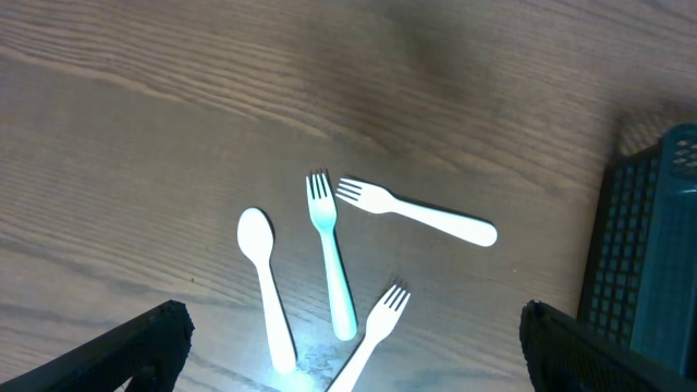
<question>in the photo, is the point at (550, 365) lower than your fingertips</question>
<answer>Yes.</answer>
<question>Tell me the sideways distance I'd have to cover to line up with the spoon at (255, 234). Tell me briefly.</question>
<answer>Close to 9.4 cm left.</answer>
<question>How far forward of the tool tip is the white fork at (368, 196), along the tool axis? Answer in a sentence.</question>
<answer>I'd say 24.4 cm.</answer>
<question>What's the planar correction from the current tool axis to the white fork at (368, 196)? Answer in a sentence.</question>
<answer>Shift 1.7 cm right and 8.2 cm down.</answer>
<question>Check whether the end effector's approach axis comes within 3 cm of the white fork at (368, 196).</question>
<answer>no</answer>
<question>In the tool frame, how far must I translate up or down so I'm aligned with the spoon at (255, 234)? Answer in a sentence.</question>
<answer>You'd move 11.5 cm down.</answer>
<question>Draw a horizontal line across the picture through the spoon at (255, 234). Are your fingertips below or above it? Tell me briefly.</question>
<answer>The fingertips appear below the spoon at (255, 234) in the picture.</answer>
